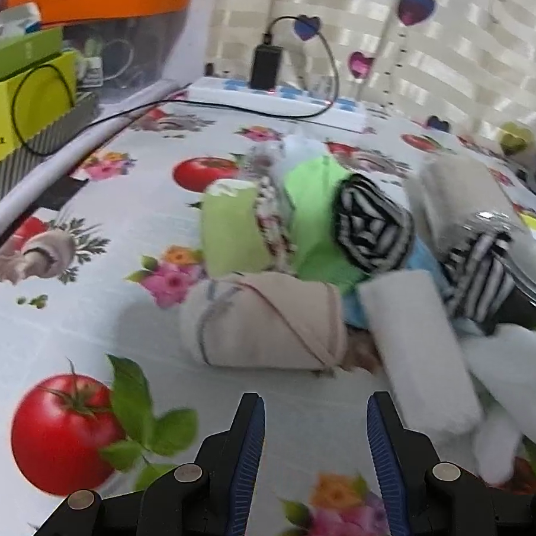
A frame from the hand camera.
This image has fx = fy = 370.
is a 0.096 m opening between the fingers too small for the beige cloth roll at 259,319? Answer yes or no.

no

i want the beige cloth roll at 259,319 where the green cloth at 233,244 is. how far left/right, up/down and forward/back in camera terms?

0.023 m to the left, 0.043 m up, 0.048 m forward

